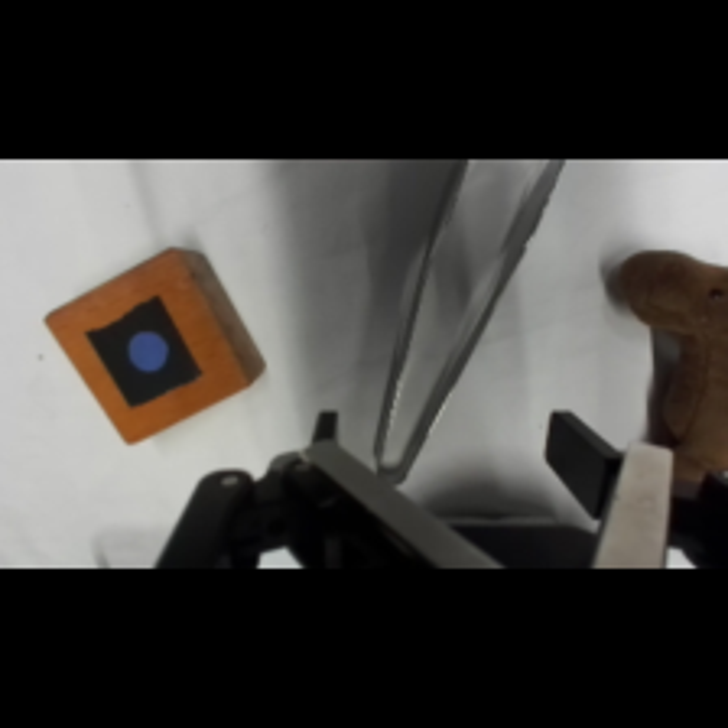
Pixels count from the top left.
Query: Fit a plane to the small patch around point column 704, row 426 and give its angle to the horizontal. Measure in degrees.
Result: 46
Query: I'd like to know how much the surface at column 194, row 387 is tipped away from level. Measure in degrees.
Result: 1
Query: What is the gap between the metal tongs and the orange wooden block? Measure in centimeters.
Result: 8.4
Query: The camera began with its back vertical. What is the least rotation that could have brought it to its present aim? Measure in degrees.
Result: 79
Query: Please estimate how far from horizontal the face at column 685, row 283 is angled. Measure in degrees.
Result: 15
